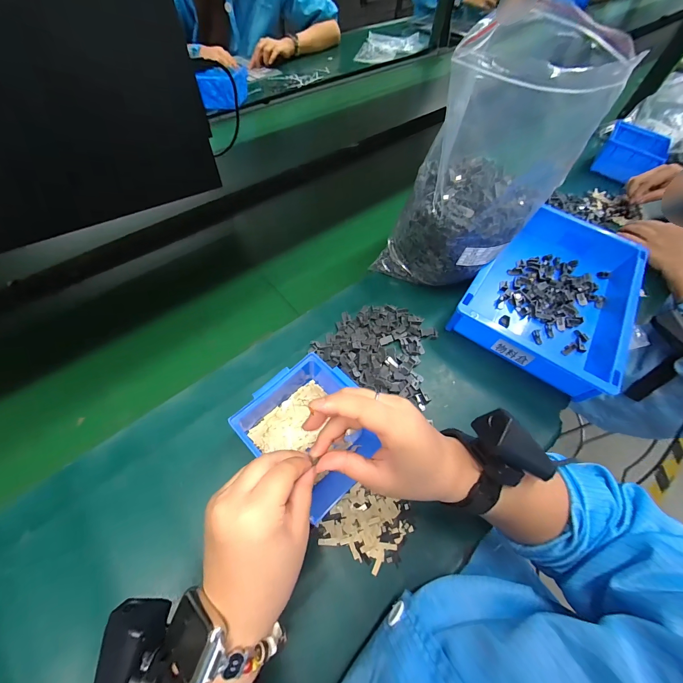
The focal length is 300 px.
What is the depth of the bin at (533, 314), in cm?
47.6
